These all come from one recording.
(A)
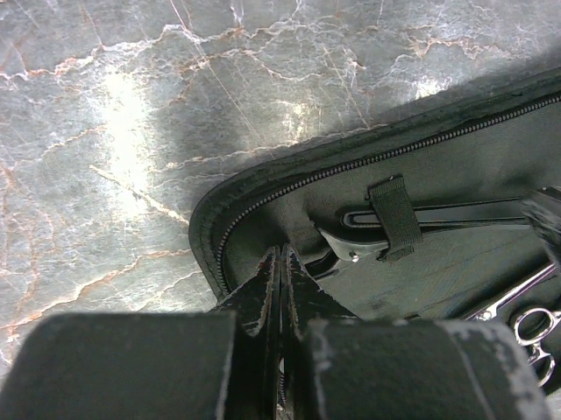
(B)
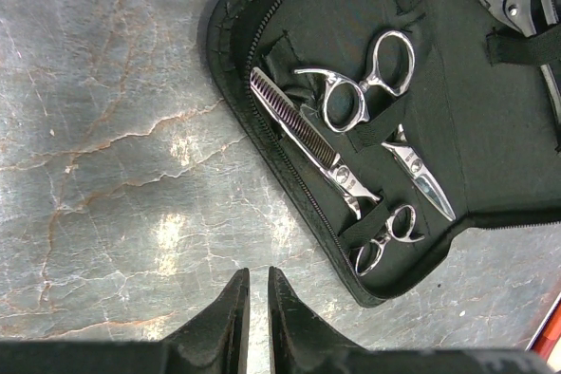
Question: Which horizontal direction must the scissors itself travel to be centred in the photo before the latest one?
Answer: left

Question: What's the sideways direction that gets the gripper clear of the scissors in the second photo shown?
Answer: left

